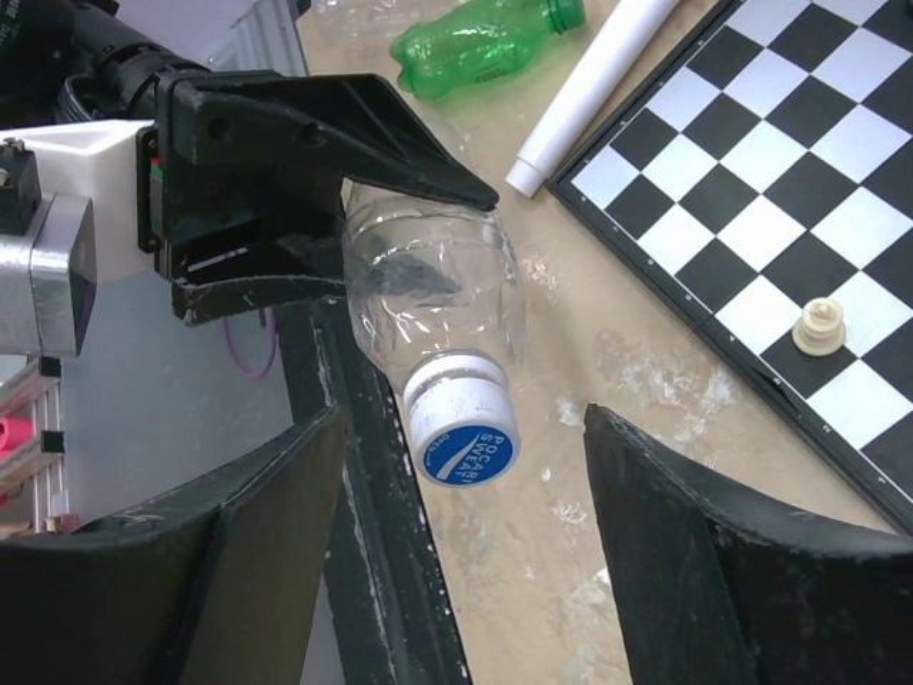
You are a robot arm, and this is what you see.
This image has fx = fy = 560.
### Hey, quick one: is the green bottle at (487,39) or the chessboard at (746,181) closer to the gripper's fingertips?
the chessboard

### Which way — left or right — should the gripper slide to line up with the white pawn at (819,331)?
right

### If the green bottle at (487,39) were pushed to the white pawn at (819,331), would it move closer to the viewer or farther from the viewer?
closer

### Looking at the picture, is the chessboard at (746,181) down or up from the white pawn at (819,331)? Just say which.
up

